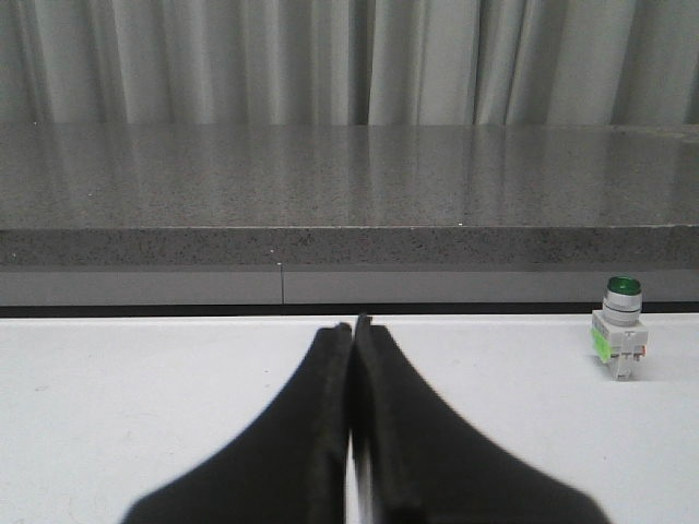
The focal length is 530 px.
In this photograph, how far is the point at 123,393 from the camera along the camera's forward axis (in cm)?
42.8

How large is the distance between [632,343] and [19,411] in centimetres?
47.7

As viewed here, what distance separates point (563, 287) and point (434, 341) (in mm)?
146

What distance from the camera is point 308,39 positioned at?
3.615 ft

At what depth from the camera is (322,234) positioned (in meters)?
0.51

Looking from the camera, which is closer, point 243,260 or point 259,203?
point 243,260

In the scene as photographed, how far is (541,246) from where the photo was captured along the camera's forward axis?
0.52 metres

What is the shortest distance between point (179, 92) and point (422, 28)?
51.8cm

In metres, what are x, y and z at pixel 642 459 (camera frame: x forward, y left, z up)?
(0.362, -0.196, -0.149)

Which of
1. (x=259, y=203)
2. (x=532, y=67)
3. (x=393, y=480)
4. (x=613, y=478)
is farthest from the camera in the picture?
(x=532, y=67)

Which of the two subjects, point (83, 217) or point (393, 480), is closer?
point (393, 480)

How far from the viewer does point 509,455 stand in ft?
0.23

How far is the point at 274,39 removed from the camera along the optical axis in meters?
1.06

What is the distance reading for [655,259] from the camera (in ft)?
1.72

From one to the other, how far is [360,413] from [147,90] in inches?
45.19

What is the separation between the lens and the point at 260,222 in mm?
525

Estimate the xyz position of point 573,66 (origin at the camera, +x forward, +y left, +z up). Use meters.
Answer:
(1.145, -0.474, 0.364)

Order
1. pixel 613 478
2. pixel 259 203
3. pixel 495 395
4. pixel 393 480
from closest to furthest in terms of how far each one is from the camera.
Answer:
pixel 393 480 < pixel 613 478 < pixel 495 395 < pixel 259 203

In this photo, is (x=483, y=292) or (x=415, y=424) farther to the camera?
(x=483, y=292)

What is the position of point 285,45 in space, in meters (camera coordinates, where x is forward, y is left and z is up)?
(1.070, 0.129, 0.383)

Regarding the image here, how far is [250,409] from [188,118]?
2.877 feet

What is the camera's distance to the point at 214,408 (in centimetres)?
41.1

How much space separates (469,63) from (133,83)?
677 mm
